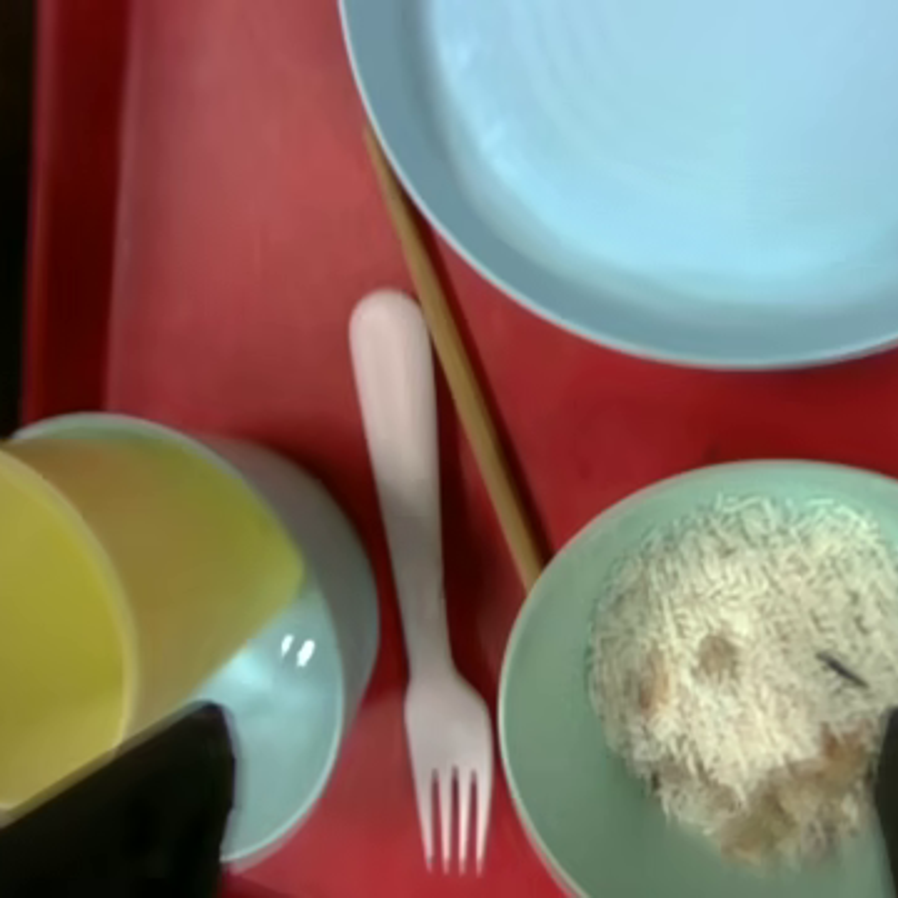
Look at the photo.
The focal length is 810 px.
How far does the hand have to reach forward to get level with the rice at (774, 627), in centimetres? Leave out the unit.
8.8
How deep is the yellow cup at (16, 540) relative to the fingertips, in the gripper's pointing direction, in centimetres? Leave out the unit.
7.0
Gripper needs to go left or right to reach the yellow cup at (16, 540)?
left
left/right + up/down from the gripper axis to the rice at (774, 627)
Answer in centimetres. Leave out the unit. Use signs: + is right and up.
5.3, -4.9
